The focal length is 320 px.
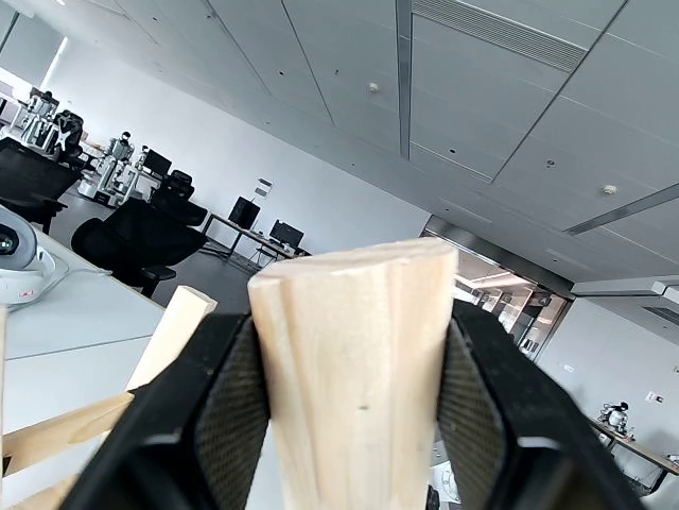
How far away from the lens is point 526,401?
0.054 meters

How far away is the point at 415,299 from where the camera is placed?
0.225 feet

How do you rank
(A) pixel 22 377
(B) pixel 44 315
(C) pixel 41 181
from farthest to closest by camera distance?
(C) pixel 41 181 → (B) pixel 44 315 → (A) pixel 22 377

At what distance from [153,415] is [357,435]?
1.71 inches

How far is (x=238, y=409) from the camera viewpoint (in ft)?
0.217

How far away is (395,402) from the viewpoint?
2.93 inches

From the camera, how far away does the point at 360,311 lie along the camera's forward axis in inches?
2.65

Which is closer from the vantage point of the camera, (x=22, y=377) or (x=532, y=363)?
(x=532, y=363)

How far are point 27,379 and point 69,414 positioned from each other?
0.930ft

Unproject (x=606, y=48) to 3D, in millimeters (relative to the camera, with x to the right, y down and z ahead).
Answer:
(1363, -1216, 1667)

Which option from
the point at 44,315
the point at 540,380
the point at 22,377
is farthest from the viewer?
the point at 44,315

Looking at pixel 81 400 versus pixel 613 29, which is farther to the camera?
pixel 613 29

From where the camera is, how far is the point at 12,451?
7.36 inches

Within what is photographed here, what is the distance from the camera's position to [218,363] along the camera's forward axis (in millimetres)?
63

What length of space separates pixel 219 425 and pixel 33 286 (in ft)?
2.239

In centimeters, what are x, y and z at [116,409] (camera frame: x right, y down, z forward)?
(-18.7, 10.5, 26.1)

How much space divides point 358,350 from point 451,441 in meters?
0.030

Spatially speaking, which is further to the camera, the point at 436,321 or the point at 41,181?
the point at 41,181

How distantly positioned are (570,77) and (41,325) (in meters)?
2.655

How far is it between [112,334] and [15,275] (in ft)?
0.567

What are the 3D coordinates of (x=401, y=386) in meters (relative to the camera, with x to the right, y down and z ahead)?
(0.012, 0.024, 0.073)

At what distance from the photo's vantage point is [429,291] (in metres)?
0.069

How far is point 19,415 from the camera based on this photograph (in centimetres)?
35.8
